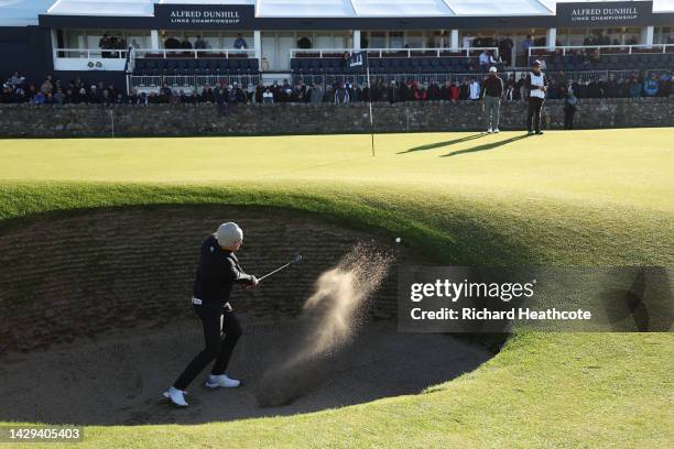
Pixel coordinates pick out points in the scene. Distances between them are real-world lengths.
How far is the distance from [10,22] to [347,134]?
26.4 m

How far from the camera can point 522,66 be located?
44.3 meters

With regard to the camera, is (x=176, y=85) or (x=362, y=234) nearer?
(x=362, y=234)

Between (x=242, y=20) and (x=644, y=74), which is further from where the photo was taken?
(x=242, y=20)

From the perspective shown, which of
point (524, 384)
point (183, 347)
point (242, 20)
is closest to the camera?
point (524, 384)

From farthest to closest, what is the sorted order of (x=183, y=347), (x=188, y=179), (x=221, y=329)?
(x=188, y=179)
(x=183, y=347)
(x=221, y=329)

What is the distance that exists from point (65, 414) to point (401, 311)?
5262 millimetres

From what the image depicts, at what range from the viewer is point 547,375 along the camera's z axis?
7723 millimetres

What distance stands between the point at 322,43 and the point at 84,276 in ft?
126

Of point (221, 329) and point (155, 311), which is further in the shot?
point (155, 311)

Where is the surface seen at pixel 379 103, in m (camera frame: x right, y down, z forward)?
(1.96, -5.56, 31.88)

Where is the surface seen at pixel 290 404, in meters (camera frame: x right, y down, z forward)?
(-0.64, 2.45, 9.40)

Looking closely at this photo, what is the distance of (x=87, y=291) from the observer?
11.8 m

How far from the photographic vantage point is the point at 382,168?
16.8 meters

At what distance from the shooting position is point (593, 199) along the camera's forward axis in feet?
41.4

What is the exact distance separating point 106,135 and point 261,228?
70.3 ft

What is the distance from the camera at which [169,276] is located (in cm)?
1198

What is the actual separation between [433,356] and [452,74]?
29.0 meters

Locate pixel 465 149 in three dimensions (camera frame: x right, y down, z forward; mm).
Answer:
(3943, -2318, 21234)

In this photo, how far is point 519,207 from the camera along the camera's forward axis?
39.9 feet

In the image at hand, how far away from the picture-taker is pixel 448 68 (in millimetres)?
39281

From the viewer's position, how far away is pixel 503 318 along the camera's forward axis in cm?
984

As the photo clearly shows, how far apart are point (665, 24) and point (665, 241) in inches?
1596
